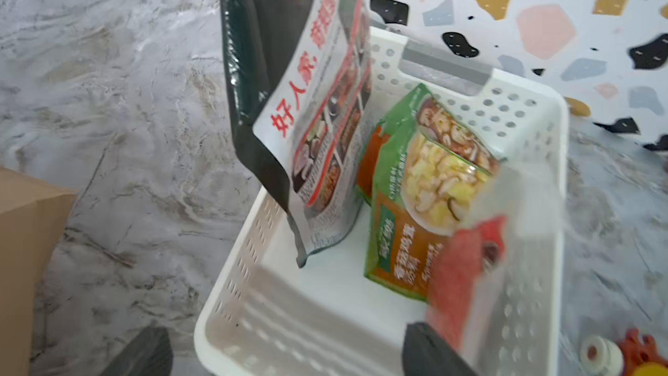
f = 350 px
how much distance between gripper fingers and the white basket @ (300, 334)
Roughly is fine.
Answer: 21 centimeters
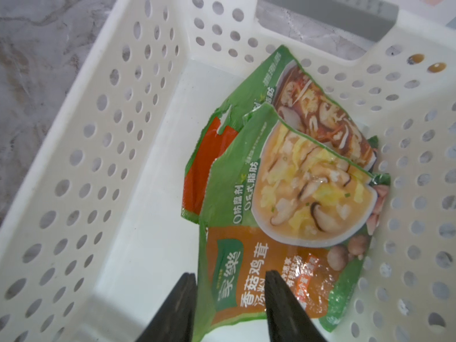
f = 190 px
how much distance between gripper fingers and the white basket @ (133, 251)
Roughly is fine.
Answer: 10 centimeters
